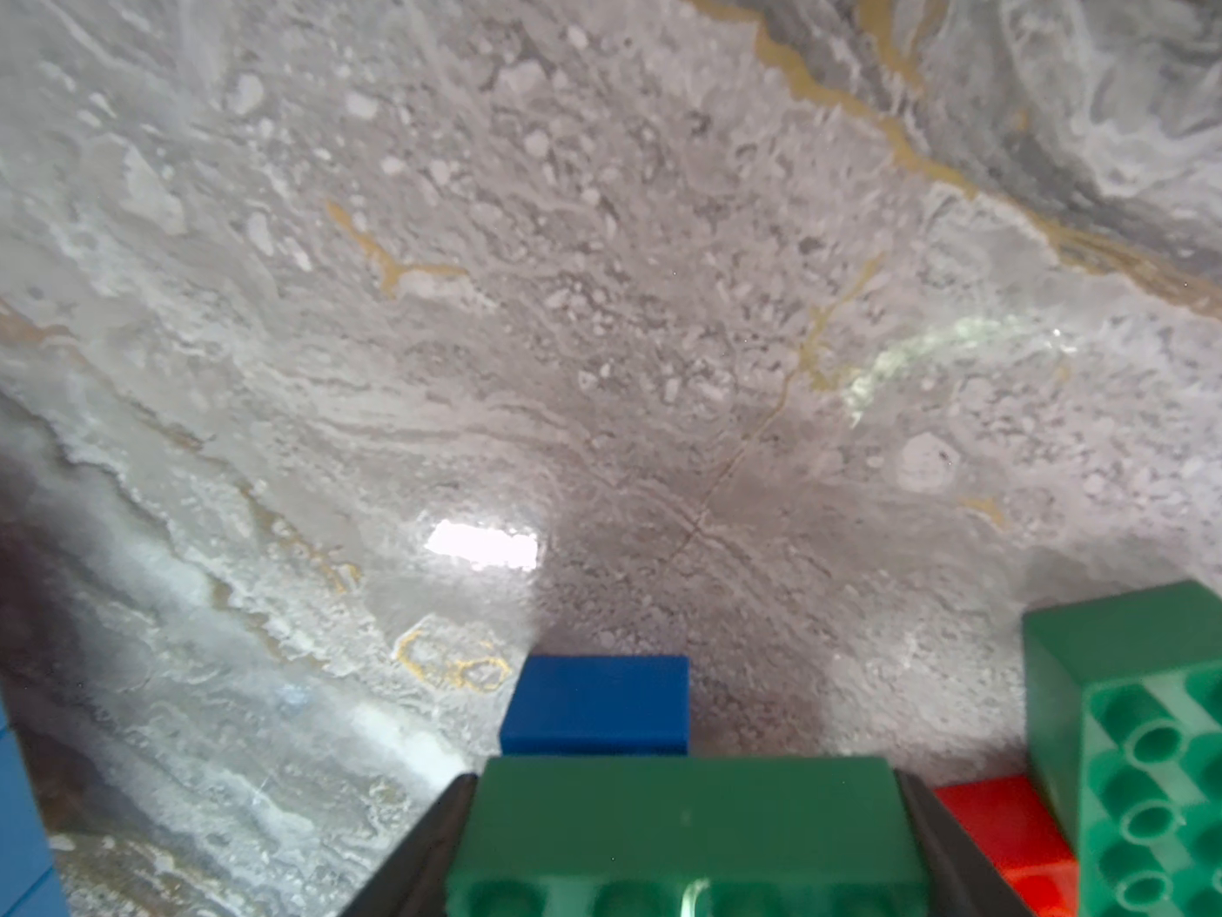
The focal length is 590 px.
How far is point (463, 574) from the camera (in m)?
0.11
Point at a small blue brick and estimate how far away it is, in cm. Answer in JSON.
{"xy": [594, 705], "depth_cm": 10.3}
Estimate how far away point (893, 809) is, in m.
0.08
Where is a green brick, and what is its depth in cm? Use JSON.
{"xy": [685, 858], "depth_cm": 7.8}
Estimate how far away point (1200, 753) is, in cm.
9.9
